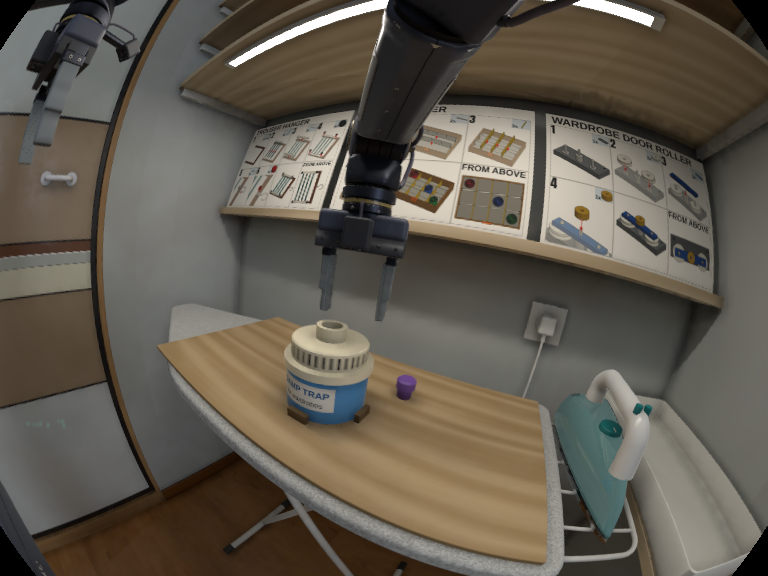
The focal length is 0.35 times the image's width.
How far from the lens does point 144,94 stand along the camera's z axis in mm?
404

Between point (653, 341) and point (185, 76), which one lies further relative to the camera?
point (185, 76)

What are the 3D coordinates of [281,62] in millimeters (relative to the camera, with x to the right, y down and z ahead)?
(-241, -531, 453)

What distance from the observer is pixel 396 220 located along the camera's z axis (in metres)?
0.312

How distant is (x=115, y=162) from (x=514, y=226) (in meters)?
0.972

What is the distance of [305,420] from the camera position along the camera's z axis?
0.309 metres

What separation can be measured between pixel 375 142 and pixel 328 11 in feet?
1.006

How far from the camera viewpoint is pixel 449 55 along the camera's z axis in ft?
0.413

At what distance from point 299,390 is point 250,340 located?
10.68 inches

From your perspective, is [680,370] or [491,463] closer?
[491,463]

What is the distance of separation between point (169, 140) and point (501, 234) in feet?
2.988

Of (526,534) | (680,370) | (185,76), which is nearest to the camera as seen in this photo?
(526,534)

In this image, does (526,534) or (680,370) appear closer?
(526,534)

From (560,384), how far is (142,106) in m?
1.300

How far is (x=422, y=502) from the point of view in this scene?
21.4 cm

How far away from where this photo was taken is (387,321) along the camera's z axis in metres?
0.678

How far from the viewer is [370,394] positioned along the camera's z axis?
416mm

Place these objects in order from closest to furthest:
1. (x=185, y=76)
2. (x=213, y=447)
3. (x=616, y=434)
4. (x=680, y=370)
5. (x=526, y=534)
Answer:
(x=526, y=534) < (x=616, y=434) < (x=680, y=370) < (x=185, y=76) < (x=213, y=447)

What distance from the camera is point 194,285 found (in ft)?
2.493

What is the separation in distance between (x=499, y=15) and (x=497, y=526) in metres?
0.402

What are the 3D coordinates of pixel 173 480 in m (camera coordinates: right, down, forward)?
(-0.865, 0.791, 0.675)

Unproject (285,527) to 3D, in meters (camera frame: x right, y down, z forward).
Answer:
(-0.390, 0.949, 0.731)

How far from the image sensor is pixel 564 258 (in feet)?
1.284
